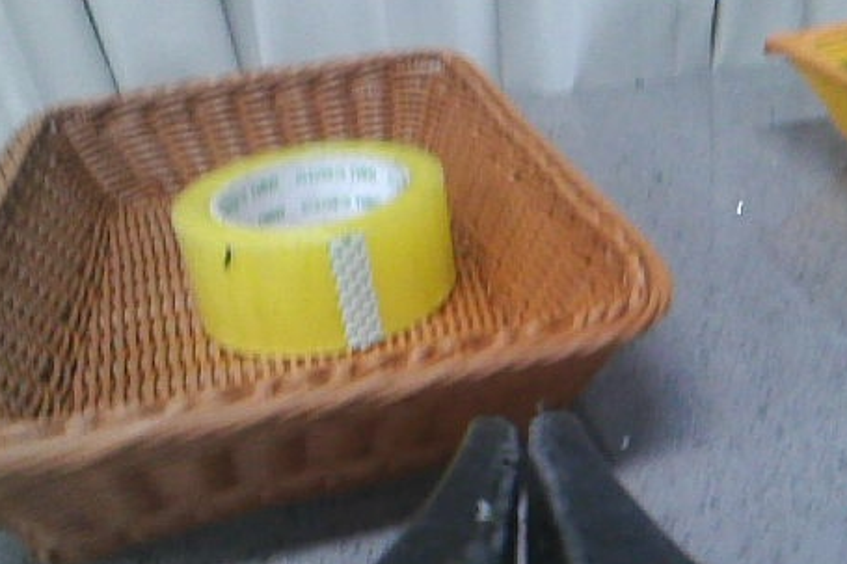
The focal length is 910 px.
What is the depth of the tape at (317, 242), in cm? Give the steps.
Real size ≈ 10.3 cm
Opposite edges: (186, 273), (448, 225)
Size in the image = sqrt((448 - 186)^2 + (273 - 225)^2) = 266 px
Depth = focal length * real size / size in the image = 910 * 10.3 / 266 = 35.2 cm
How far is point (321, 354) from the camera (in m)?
0.35
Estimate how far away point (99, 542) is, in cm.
27.9
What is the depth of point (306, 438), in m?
0.27
